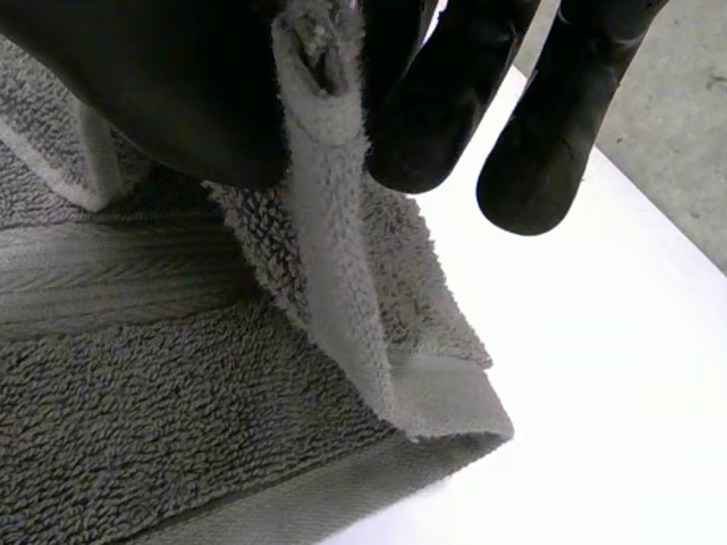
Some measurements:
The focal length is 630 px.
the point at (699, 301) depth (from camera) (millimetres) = 507
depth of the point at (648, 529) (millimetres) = 310
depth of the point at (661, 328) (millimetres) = 437
